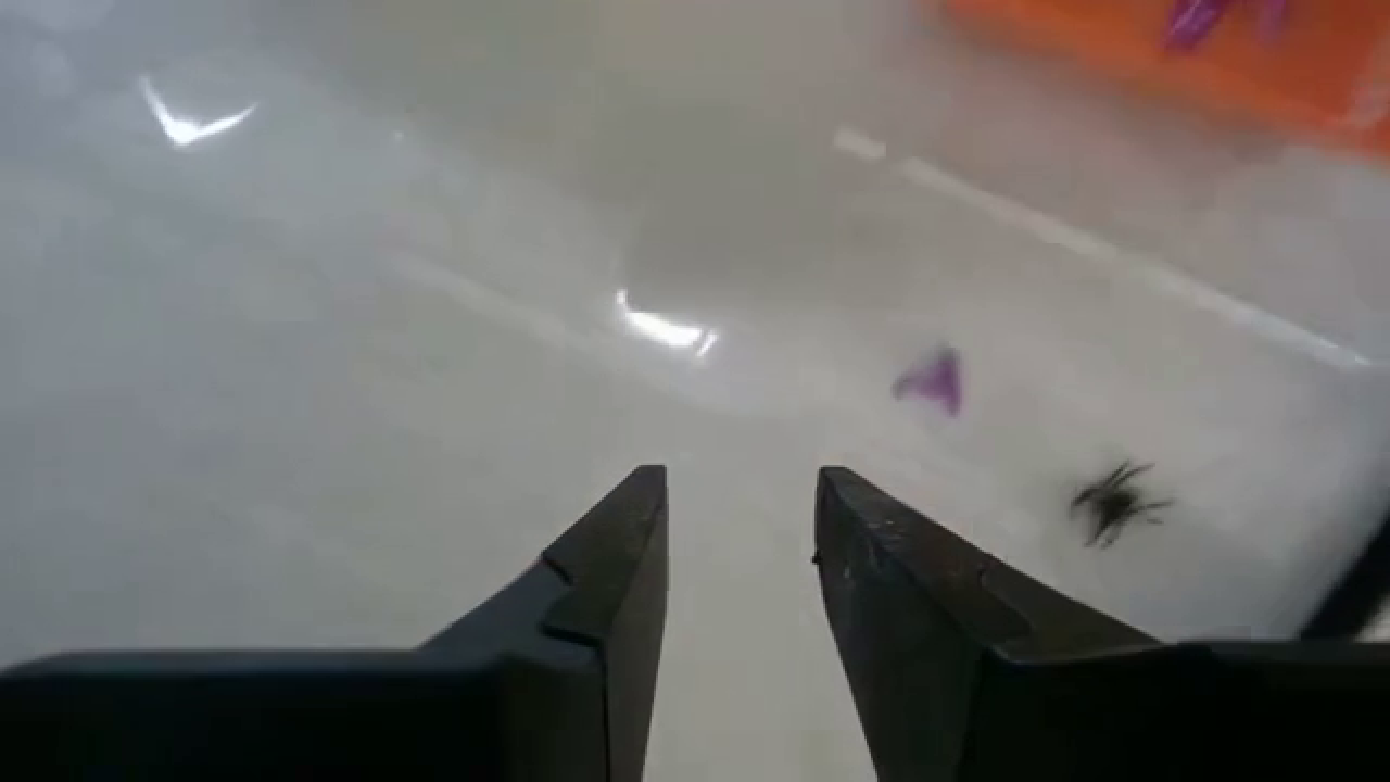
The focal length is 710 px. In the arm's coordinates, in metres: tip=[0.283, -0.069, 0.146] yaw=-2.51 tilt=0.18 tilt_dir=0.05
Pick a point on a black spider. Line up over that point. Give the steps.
Black spider: at (1119, 500)
Going straight down, the gripper lands at: (786, 331)
Gap right in the image ≈ 0.123 m
Gap up in the image ≈ -0.060 m
Image right, in the arm's axes = (cos(yaw), sin(yaw)) = (cos(-2.51), sin(-2.51)) = (-0.807, -0.590)
Image up, in the arm's axes = (-sin(yaw), cos(yaw)) = (0.590, -0.807)
Move = gap right × image right + gap up × image up = 0.123 × (-0.807, -0.590) + (-0.060) × (0.590, -0.807) = (-0.135, -0.024) m
Goal = tip + move = (0.283, -0.069) + (-0.135, -0.024) = (0.148, -0.093) m
Length of the move = √((-0.135)² + (-0.024)²) = 0.137 m
Lined up to begin with (within 0.02 m)? 0.137 ≥ 0.02, so no
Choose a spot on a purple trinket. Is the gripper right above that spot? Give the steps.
Purple trinket: at (930, 381)
Going straight down, the gripper lands at: (786, 331)
Gap right in the image ≈ 0.051 m
Gap up in the image ≈ -0.016 m
Image right, in the arm's axes = (cos(yaw), sin(yaw)) = (cos(-2.51), sin(-2.51)) = (-0.807, -0.590)
Image up, in the arm's axes = (-sin(yaw), cos(yaw)) = (0.590, -0.807)
Move = gap right × image right + gap up × image up = 0.051 × (-0.807, -0.590) + (-0.016) × (0.590, -0.807) = (-0.051, -0.017) m
Goal = tip + move = (0.283, -0.069) + (-0.051, -0.017) = (0.232, -0.086) m
Length of the move = √((-0.051)² + (-0.017)²) = 0.054 m
Lined up (within 0.02 m)? 0.054 ≥ 0.02, so no
